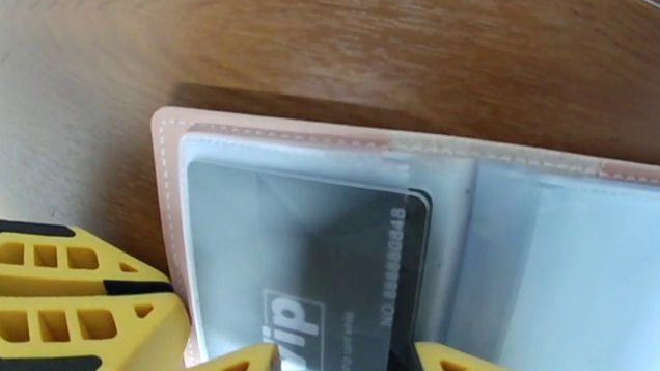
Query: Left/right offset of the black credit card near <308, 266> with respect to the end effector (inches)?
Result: 0.5 in left or so.
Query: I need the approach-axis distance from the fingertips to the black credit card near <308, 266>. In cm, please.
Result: Roughly 1.3 cm ahead of the tips.
